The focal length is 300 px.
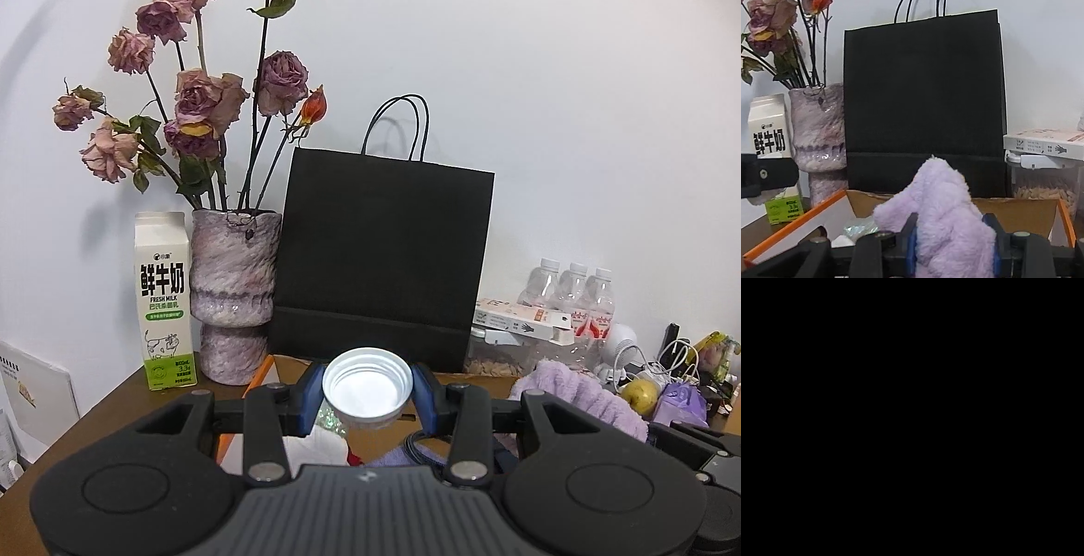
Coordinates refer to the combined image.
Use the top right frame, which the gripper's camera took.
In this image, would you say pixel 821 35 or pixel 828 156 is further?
pixel 821 35

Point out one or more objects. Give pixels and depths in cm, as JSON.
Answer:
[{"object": "lilac plush towel", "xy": [952, 234], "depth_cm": 10.5}, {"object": "black paper bag", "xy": [926, 104], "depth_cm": 43.2}]

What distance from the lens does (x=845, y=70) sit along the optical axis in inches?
18.71

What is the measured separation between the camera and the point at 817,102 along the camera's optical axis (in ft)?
1.606

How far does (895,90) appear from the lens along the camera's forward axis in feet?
1.469

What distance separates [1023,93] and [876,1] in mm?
331

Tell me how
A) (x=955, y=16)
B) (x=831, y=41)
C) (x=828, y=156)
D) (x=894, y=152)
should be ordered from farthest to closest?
(x=831, y=41) → (x=828, y=156) → (x=894, y=152) → (x=955, y=16)

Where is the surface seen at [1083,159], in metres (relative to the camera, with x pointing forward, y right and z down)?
(0.336, 0.212, 0.025)

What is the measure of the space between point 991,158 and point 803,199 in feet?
1.222

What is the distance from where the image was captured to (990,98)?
0.389 m

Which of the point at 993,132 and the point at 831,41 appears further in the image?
the point at 831,41

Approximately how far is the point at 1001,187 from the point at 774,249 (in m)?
0.309

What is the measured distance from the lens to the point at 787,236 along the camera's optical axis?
338 mm

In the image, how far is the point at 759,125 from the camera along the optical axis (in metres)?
0.493

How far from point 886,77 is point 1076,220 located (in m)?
0.376

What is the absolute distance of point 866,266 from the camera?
76 mm

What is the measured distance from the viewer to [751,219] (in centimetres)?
81.6

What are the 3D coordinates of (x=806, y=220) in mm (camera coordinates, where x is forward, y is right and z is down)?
(379, -145, 107)
